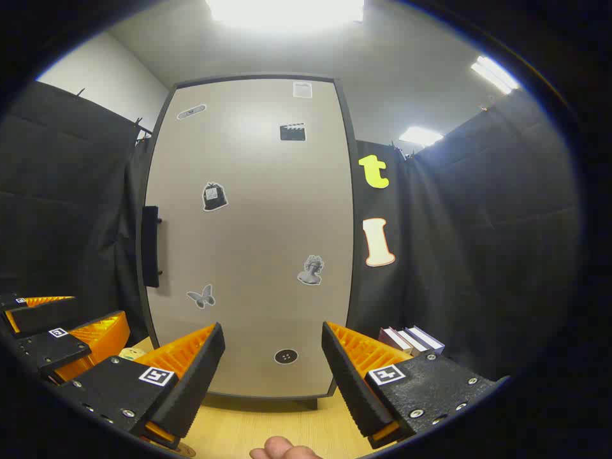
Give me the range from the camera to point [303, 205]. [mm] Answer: It's roughly 314mm from the lens.
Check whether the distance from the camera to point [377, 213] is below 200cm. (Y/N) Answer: Y
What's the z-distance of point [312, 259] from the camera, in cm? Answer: Around 31.3cm.
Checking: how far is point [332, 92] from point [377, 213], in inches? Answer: Looks like 38.2in.
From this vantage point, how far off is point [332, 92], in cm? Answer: It's roughly 33.1cm from the lens.
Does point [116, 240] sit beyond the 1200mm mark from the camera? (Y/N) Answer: N
